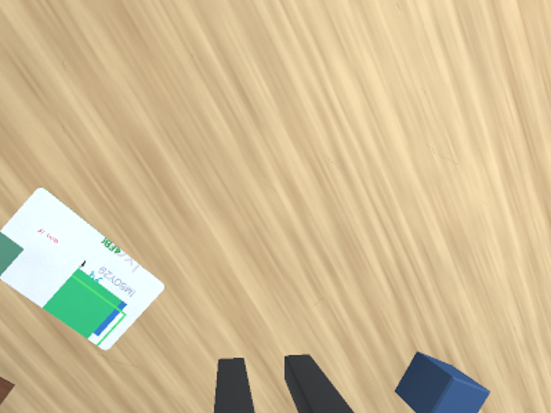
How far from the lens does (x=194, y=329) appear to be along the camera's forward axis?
0.199 meters

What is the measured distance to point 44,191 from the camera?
167mm

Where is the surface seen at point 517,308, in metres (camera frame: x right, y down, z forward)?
(0.177, 0.080, 0.273)

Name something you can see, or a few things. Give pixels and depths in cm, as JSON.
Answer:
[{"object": "card", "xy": [71, 270], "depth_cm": 17.4}, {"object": "cube", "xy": [441, 392], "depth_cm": 21.8}]

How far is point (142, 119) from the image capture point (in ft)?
0.594

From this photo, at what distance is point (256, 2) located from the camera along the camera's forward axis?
0.195 metres

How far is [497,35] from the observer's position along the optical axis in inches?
9.51

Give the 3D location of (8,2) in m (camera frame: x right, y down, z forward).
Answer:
(-0.126, -0.094, 0.159)

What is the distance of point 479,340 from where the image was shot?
266mm

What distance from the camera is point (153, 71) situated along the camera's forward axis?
0.595 ft

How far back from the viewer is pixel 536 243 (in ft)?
0.888
